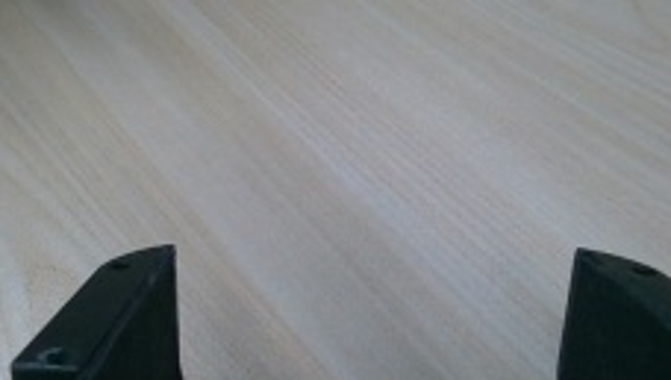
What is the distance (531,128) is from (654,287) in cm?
8.5

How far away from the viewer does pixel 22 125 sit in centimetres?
16.9

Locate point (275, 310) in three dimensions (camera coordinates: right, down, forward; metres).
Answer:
(-0.013, 0.026, 0.134)

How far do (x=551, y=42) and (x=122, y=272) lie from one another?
0.455 feet

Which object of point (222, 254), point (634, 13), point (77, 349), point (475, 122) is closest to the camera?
point (77, 349)

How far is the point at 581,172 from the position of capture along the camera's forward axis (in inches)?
6.03

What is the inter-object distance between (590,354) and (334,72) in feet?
0.36

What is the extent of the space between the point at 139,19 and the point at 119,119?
4.0 centimetres

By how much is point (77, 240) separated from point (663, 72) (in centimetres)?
15.3

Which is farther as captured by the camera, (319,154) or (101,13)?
(101,13)

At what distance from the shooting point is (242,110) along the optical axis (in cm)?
16.9

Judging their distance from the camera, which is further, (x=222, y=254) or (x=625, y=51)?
(x=625, y=51)

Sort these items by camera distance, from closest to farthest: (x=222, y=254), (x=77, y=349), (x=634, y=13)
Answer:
(x=77, y=349) < (x=222, y=254) < (x=634, y=13)

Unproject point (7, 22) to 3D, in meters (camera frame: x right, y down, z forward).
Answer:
(-0.100, -0.051, 0.195)

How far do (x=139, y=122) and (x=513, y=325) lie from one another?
0.11m

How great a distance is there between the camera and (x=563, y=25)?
184mm

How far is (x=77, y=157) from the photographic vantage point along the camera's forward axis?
0.530 ft

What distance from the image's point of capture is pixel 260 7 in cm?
19.4

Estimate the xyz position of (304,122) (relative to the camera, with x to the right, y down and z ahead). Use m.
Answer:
(-0.008, -0.017, 0.166)

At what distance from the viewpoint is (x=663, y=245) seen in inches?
5.53

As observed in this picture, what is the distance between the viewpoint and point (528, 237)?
0.469 feet

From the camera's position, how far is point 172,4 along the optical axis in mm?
196
